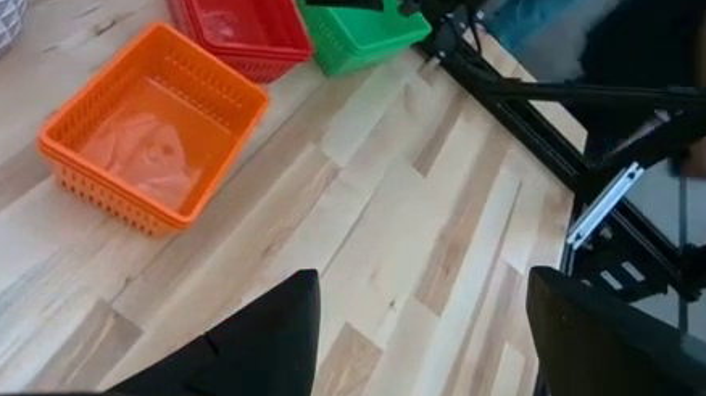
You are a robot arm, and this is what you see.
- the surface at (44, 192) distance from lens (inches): 16
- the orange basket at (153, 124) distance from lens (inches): 18
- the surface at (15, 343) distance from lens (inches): 14
